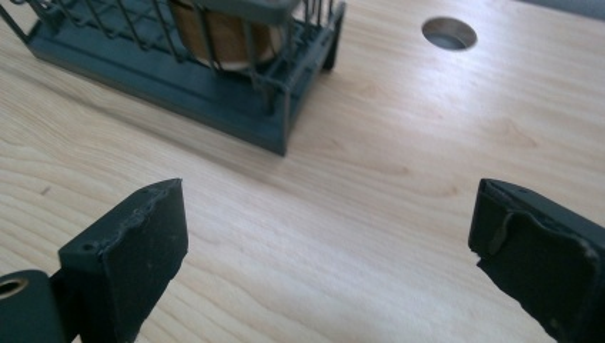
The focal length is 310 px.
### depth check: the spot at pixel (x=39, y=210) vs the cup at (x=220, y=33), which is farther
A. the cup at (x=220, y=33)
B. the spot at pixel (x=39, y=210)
B. the spot at pixel (x=39, y=210)

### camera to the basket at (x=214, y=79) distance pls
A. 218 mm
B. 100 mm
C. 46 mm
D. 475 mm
A. 218 mm

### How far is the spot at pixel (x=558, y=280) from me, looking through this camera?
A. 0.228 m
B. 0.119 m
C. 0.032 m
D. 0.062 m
D. 0.062 m

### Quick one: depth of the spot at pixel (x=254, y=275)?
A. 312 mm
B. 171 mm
B. 171 mm

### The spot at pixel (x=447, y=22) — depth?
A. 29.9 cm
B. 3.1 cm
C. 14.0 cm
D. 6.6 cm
A. 29.9 cm

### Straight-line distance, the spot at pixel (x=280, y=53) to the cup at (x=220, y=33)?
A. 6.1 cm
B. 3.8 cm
B. 3.8 cm

